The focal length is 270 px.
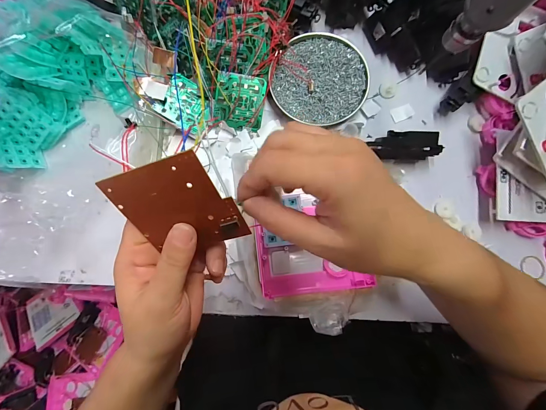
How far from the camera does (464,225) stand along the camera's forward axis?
0.374m

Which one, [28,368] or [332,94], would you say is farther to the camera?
[28,368]

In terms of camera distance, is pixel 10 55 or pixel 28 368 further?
pixel 28 368

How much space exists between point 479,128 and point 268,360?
437 mm

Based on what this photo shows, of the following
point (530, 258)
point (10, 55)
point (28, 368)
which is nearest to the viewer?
point (10, 55)

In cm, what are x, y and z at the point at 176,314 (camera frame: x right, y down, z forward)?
(-6.7, 7.4, 18.4)

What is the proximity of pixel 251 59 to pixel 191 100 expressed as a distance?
3.94 inches

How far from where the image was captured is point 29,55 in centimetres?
30.5

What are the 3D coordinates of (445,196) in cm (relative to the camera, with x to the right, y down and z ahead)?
(23.4, -1.3, 38.4)

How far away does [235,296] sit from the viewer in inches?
14.05

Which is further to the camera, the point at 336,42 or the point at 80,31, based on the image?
the point at 336,42

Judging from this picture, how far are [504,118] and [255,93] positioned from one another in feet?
1.100

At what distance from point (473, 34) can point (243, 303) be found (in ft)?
1.152

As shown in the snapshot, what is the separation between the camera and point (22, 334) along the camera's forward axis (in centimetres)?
69.7

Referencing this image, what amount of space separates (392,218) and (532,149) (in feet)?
0.935

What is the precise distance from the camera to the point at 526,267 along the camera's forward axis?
1.230ft

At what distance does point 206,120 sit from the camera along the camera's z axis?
37.2 cm

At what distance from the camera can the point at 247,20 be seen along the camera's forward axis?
34.0 centimetres

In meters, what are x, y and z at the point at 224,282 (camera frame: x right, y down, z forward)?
(-0.066, 0.101, 0.357)

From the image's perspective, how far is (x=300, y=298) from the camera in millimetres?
324

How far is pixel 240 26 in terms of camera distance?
0.341 m

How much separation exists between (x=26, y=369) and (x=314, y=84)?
0.994m

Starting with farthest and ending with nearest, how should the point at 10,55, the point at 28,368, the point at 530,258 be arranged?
1. the point at 28,368
2. the point at 530,258
3. the point at 10,55
